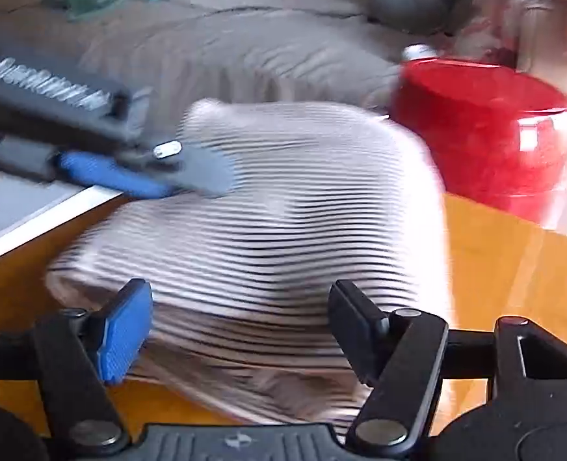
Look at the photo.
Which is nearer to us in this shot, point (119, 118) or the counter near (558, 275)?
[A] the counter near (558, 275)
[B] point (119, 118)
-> B
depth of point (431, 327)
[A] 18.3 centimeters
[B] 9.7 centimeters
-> B
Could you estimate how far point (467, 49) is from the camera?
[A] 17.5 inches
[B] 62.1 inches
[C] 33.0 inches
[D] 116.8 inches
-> C
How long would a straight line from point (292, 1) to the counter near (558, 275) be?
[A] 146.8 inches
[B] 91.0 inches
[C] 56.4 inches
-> C
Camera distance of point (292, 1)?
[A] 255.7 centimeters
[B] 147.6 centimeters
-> B
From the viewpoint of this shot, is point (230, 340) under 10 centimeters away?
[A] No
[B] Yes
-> A
